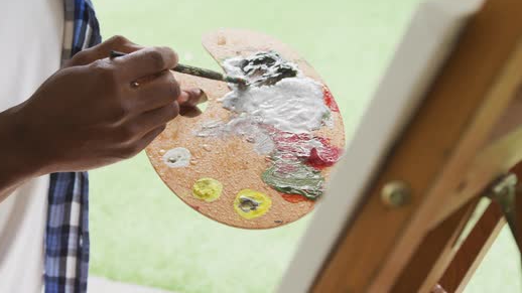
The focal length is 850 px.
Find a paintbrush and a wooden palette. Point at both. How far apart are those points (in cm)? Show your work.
Paintbrush: at (197, 71), depth ≈ 77.1 cm
Wooden palette: at (233, 148), depth ≈ 79.2 cm
Gap in the image plane ≈ 7.7 cm
Depth gap = 79.2 - 77.1 = 2.1 cm
Distance = √(gap in the image plane² + depth gap²) = √(7.7² + 2.1²) = 8.0 cm
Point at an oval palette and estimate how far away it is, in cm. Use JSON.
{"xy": [253, 136], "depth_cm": 80.5}
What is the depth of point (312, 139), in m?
0.810
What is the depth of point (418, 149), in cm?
41.8
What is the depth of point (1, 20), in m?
0.731
